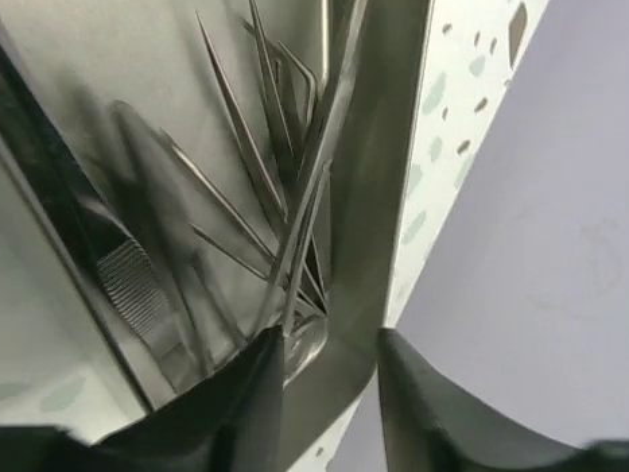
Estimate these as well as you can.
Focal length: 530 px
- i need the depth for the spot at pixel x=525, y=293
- 298 mm
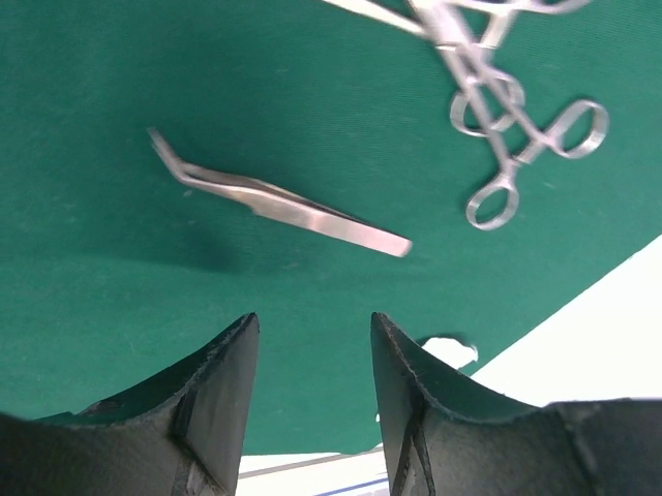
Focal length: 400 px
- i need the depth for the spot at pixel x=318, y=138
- 135 mm
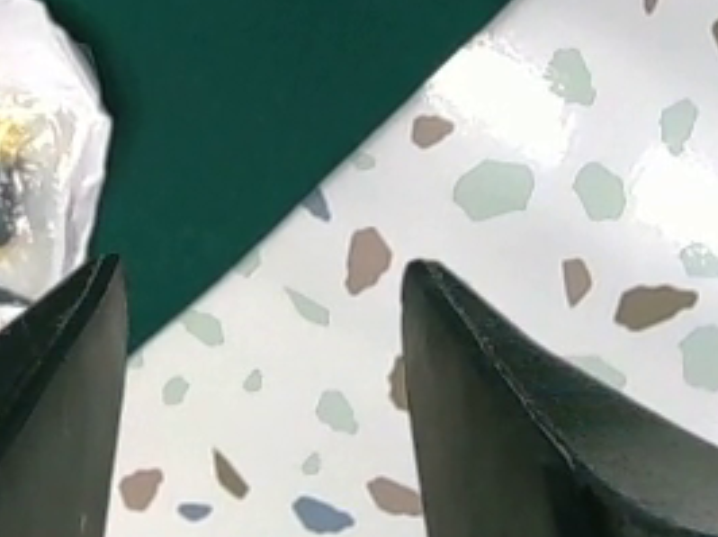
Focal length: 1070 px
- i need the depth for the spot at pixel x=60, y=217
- 297 mm
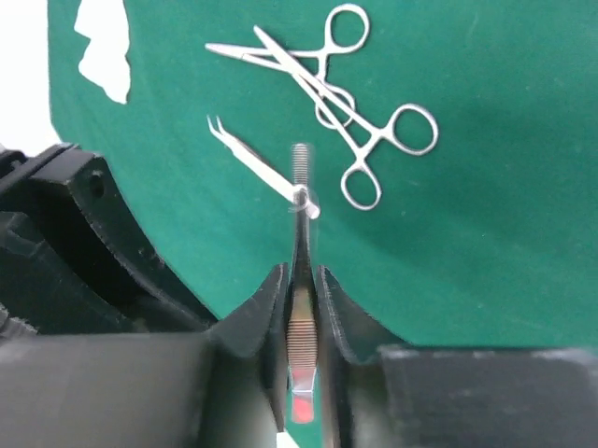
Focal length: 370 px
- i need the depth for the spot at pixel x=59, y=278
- 103 mm
